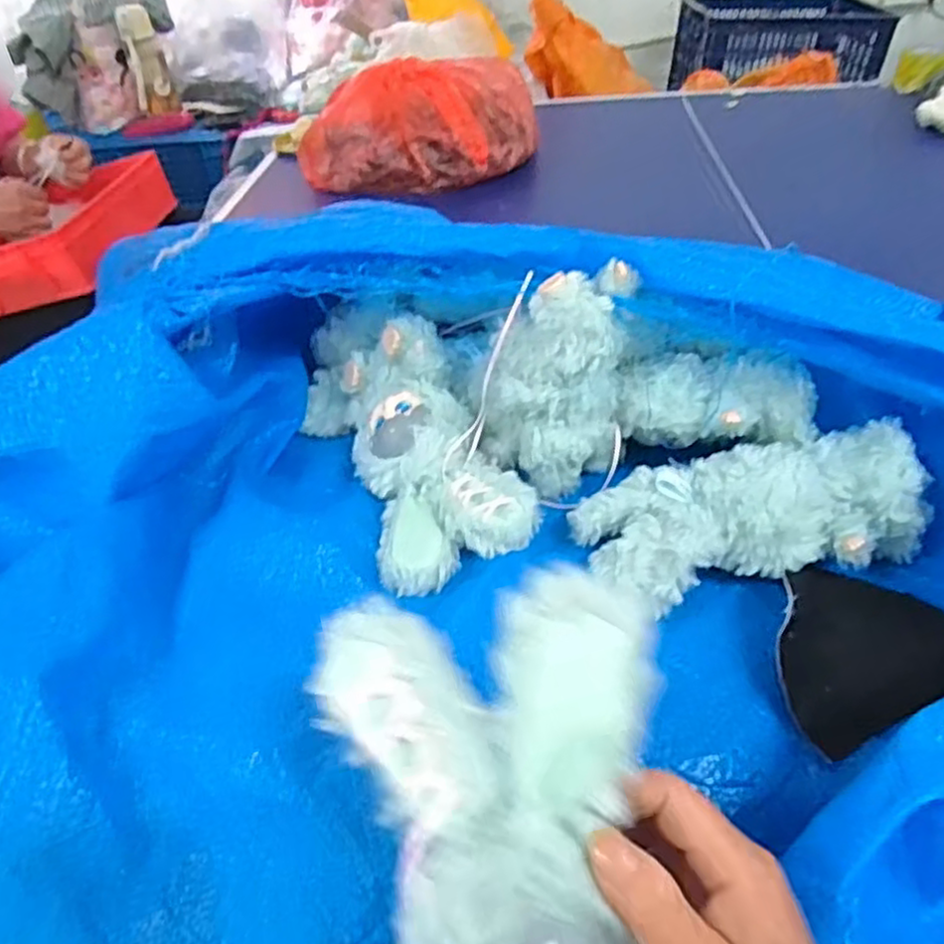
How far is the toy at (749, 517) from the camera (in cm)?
46.6
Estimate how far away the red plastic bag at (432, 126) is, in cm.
107.4
